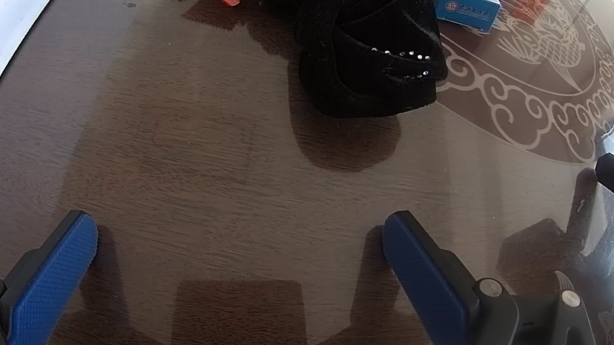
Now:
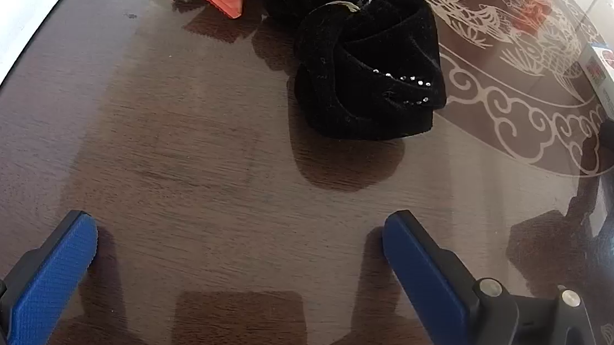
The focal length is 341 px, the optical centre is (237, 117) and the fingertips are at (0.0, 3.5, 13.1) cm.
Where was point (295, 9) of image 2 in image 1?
out of view
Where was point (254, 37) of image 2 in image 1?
[252, 24]
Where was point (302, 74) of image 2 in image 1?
[304, 59]
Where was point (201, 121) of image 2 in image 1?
[201, 107]
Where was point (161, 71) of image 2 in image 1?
[161, 58]
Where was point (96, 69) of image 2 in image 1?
[96, 58]
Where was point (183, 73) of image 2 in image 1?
[182, 60]
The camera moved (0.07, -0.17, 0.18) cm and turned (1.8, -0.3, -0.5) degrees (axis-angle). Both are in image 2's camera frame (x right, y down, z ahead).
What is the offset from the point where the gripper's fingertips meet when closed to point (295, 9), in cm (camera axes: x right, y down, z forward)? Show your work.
Same point in image 1: out of view, so can't triangulate
Depth: about 15.3 cm
Right of the camera: about 2.8 cm
Down from the camera: about -5.1 cm
Offset = (right, down, depth) - fingertips = (2.8, -5.1, 15.3) - (0.0, 3.5, 13.1) = (2.8, -8.6, 2.2) cm
If I closed now, would that point be between the fingertips? no
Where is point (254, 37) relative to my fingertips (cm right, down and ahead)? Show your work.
Same point in image 1: (252, 24)
Lens distortion: small
Corrected for the turn = (252, 24) rotated by (-1.8, 0.3, 0.5) degrees = (254, 36)
Shift in y = 36 - 37 = -1 px, too small to triangulate
Depth: about 17.1 cm
Right of the camera = (x - centre x) * depth / focal length = (254 - 237) * 17.1 / 341 = 0.9 cm
Down from the camera = (y - centre y) * depth / focal length = (37 - 117) * 17.1 / 341 = -4.0 cm
Offset = (right, down, depth) - fingertips = (0.9, -4.0, 17.1) - (0.0, 3.5, 13.1) = (0.9, -7.5, 4.0) cm
If I closed now, would that point be between the fingertips? no
